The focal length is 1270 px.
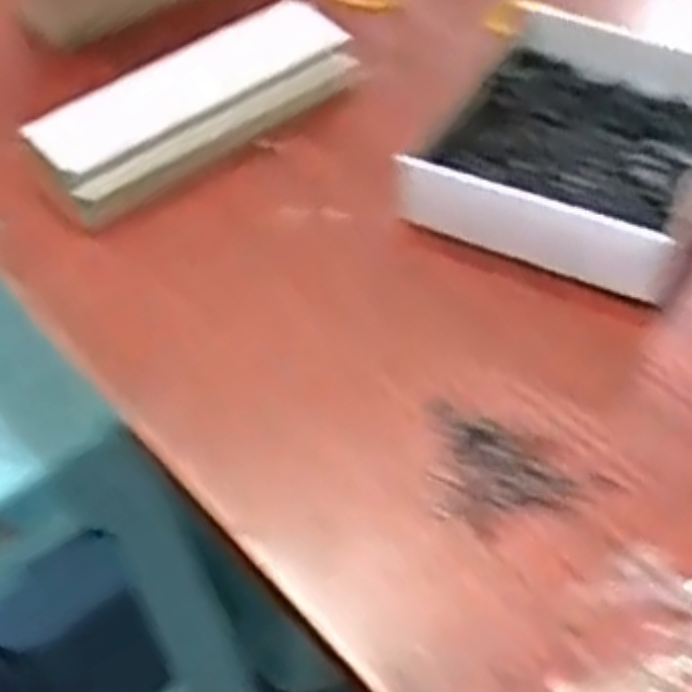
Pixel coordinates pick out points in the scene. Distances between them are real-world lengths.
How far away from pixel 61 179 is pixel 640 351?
216mm

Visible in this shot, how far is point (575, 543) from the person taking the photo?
0.376 meters

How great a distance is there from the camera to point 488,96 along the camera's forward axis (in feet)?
1.646

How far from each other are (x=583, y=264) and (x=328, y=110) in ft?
0.420

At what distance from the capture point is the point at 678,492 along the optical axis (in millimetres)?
388

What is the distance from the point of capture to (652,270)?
43.7cm

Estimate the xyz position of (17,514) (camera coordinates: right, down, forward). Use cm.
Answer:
(-19.4, 10.0, 74.2)

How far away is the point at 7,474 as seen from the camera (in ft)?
2.422

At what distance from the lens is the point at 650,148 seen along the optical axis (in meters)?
0.473

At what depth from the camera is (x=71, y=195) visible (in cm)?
46.5

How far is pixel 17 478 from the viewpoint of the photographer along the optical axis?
2.413 ft

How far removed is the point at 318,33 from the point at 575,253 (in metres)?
0.147

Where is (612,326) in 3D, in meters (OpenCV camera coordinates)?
(0.091, -0.006, 0.440)

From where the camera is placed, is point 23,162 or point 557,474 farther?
point 23,162

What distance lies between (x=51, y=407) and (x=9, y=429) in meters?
0.033

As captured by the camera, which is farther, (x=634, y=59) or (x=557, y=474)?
(x=634, y=59)

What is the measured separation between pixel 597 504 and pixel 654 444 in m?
0.032

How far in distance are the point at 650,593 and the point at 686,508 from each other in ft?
0.108

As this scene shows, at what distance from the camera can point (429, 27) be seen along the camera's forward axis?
1.861 feet

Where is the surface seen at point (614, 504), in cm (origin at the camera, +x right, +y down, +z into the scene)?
(8.1, 4.8, 38.5)
